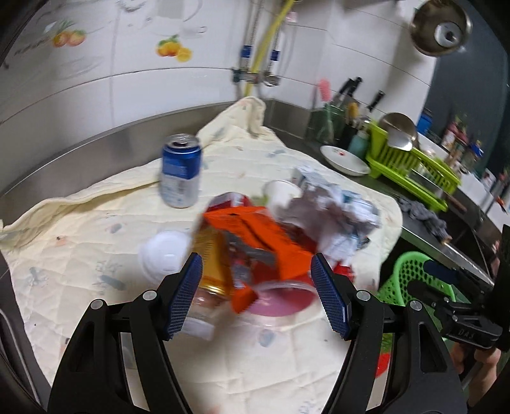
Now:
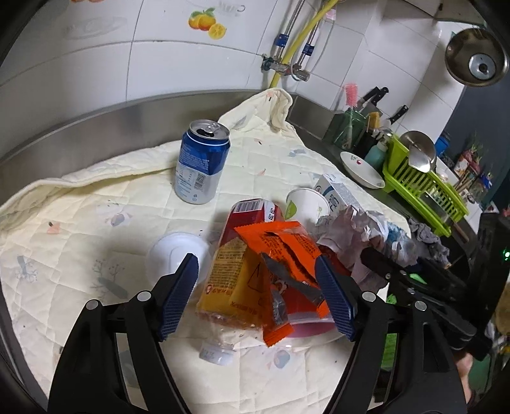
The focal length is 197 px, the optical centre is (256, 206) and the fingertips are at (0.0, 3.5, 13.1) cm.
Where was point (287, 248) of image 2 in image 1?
[245, 223]
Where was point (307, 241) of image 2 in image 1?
[267, 218]
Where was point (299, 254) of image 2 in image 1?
[257, 227]
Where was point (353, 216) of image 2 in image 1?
[309, 191]
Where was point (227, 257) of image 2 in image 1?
[201, 241]
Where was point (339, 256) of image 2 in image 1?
[307, 232]
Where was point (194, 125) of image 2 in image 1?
[171, 139]
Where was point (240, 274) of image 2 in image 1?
[211, 252]
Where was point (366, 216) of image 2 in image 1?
[320, 188]
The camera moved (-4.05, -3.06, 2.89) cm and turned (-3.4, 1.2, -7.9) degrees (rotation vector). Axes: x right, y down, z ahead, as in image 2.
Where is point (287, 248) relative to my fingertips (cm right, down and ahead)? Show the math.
Match in image 1: (245, 223)
Lens distortion: small
Corrected for the turn = (245, 223) rotated by (3.4, -1.2, 7.9) degrees = (239, 209)
Parallax in x = 239 - 287 = -48 px
Pixels from centre = 239 - 256 = -17 px
Depth = (focal length × move right - pixels from centre × move ahead) / parallax = (197 × (-4.05) - (-17) × 2.89) / (-48) = (-797.85 - (-49.13)) / (-48) = -748.72 / (-48) = 15.6 cm
Right of the camera = (x - centre x) × depth / focal length = (287 - 256) × 15.6 / 197 = 2.5 cm
Down from the camera = (y - centre y) × depth / focal length = (248 - 206) × 15.6 / 197 = 3.3 cm
From the fingertips = (right, down, depth) - fingertips = (2.5, 3.3, 15.6) - (0.0, 3.5, 13.1) = (2.5, -0.2, 2.5) cm
Between the fingers? no
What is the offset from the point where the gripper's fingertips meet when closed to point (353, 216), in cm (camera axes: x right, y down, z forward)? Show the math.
Match in image 1: (309, 191)
Lens distortion: too large to triangulate
Estimated depth ≈ 18.0 cm
Right of the camera ≈ 9.6 cm
Down from the camera ≈ 1.0 cm
From the fingertips = (right, down, depth) - fingertips = (9.6, 1.0, 18.0) - (0.0, 3.5, 13.1) = (9.6, -2.5, 4.9) cm
Between the fingers? no
